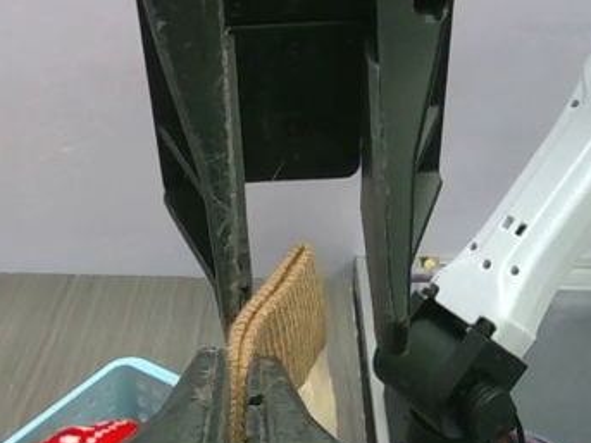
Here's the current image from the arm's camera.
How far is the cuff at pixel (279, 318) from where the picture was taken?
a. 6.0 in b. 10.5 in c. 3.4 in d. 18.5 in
a

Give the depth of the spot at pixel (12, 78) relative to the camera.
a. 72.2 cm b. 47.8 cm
a

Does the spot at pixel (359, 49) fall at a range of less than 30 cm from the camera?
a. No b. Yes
b

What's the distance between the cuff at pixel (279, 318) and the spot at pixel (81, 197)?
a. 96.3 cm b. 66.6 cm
b

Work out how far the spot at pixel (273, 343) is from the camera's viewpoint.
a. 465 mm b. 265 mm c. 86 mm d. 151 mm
d

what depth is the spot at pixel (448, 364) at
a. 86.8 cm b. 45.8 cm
b

